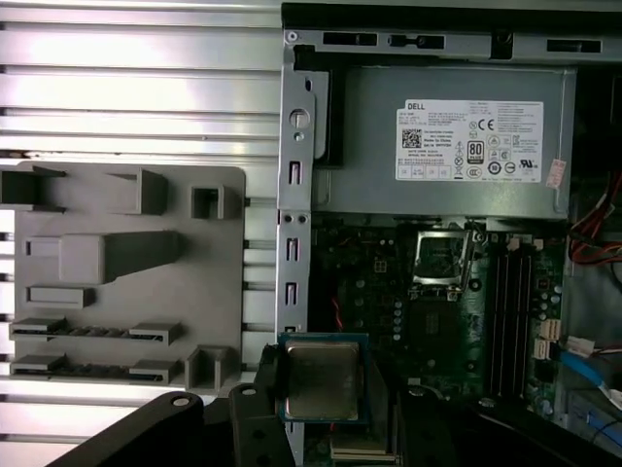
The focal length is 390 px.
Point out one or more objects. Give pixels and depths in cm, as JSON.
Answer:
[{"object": "socket", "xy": [443, 259], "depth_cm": 34.5}, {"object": "cpu", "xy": [321, 377], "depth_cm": 15.6}, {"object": "PC case", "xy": [292, 174], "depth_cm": 19.0}]

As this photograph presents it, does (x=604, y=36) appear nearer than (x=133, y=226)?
Yes

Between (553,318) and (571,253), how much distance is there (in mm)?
64

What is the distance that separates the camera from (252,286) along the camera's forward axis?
0.37 meters

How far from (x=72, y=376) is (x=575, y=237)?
1.488ft

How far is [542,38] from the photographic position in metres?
0.19

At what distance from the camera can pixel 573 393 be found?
1.170 feet

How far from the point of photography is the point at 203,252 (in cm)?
36.1

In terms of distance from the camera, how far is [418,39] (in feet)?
0.63

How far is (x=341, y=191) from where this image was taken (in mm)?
205

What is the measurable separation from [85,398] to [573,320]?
1.577ft

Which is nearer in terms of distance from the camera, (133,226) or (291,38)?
(291,38)

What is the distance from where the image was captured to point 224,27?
35.5 centimetres

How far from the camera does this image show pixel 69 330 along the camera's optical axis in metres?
0.36

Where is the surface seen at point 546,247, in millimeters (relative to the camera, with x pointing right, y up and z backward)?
(215, -6, -345)

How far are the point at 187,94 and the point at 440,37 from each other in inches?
9.82

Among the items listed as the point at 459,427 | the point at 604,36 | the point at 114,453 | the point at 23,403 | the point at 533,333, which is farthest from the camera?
the point at 23,403

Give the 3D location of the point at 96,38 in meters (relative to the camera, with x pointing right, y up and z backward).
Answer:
(-0.200, 0.191, -0.359)
